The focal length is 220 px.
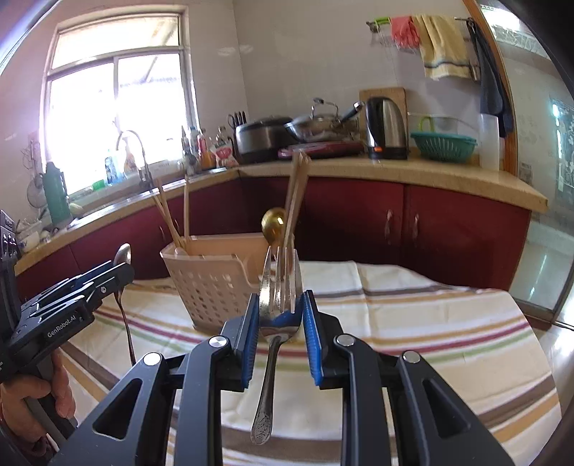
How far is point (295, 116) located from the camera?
1279 millimetres

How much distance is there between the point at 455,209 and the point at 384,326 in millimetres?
372

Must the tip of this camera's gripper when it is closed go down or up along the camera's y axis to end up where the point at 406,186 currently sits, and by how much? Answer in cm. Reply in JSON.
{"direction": "up", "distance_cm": 19.0}

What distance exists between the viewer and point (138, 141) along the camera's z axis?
94.1cm

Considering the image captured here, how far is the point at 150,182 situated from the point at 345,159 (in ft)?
3.373

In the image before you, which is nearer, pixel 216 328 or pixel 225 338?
pixel 225 338

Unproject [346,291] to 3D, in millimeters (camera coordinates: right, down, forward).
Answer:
(126, 87, 396)

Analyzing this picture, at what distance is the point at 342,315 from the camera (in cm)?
33.2

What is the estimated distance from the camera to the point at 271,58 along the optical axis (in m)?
1.160

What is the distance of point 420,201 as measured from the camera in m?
0.479

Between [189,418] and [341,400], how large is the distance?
23.1cm

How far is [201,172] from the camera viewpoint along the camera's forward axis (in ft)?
4.140

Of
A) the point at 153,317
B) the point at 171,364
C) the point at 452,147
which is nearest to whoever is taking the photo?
the point at 171,364

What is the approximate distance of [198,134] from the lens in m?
1.190

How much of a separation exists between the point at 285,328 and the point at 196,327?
29.4 cm

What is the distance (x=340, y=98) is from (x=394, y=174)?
830mm

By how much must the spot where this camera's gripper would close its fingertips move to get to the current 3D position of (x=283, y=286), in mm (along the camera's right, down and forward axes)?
(1, -12, -2)

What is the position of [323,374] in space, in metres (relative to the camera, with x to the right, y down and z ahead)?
(0.014, 0.043, 0.063)

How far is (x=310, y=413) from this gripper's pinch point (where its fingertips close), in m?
0.169

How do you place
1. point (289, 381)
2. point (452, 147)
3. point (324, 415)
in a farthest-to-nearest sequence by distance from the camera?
1. point (452, 147)
2. point (289, 381)
3. point (324, 415)

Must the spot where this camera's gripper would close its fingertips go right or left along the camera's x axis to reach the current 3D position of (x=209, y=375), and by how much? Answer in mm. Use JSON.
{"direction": "left", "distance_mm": 23}

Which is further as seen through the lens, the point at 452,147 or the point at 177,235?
the point at 452,147

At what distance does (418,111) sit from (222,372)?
119.0 cm

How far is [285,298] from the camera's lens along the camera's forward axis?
121 mm

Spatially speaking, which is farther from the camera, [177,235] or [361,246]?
[361,246]

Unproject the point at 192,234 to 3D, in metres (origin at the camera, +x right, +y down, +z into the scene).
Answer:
(-0.366, -0.048, 0.869)

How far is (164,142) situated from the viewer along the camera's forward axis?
124.9cm
